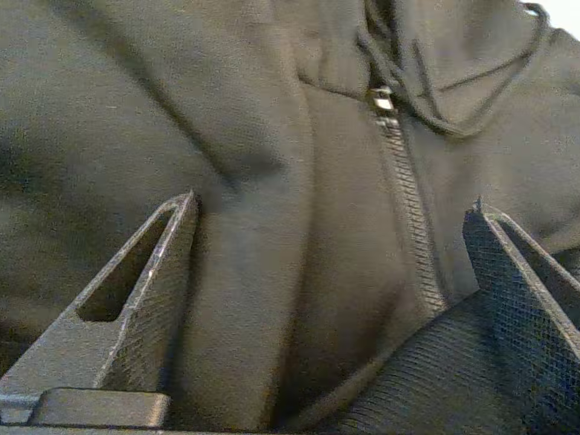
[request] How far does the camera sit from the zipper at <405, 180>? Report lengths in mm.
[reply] around 193 mm
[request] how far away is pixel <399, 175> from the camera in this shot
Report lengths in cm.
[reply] around 19.3 cm
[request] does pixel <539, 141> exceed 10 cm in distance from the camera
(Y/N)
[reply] Y
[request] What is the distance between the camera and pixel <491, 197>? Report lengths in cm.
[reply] around 20.8 cm
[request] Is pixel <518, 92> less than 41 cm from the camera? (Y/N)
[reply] Y
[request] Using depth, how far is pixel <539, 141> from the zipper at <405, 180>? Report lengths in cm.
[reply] around 10.1 cm
